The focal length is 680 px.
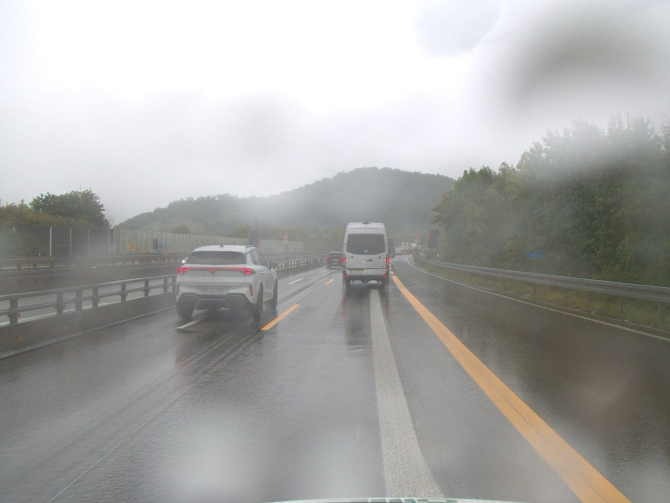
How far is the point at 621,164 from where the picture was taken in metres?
26.8

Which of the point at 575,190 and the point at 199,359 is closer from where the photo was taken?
the point at 199,359

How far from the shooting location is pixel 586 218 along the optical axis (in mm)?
28081

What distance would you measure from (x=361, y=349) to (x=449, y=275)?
17902 mm

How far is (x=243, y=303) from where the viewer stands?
14033 mm

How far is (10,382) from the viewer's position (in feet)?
33.1

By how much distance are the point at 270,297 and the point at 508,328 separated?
416 inches

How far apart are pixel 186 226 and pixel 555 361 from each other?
14343 mm

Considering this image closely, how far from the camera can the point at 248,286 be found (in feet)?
46.2

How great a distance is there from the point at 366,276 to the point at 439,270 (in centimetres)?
2503

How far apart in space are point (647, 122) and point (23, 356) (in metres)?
23.4

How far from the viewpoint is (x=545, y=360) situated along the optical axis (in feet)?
75.6

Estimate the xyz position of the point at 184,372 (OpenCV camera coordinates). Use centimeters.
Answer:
(-304, 233, 1388)

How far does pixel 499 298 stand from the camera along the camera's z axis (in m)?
23.7

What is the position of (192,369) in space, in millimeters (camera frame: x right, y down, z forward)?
(-3368, 2671, 16263)

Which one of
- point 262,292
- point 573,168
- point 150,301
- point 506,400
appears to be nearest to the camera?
point 506,400

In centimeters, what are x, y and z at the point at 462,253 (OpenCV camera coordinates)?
(1209, 22, 6337)

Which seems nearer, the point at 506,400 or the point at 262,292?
the point at 506,400

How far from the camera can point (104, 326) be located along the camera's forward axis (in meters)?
13.4

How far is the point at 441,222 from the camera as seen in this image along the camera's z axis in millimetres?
76608

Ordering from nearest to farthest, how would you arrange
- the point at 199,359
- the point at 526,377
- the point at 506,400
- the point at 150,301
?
1. the point at 506,400
2. the point at 199,359
3. the point at 150,301
4. the point at 526,377

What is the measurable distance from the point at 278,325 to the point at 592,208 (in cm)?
1729

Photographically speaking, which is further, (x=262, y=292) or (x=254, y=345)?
(x=262, y=292)
